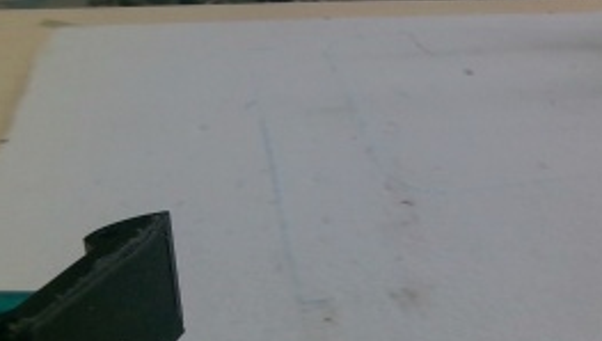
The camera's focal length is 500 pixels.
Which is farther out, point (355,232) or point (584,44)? point (584,44)
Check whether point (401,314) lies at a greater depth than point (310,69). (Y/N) N
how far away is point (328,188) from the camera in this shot 23.9 centimetres
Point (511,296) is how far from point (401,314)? 4.7 centimetres
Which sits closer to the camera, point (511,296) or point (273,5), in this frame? point (511,296)
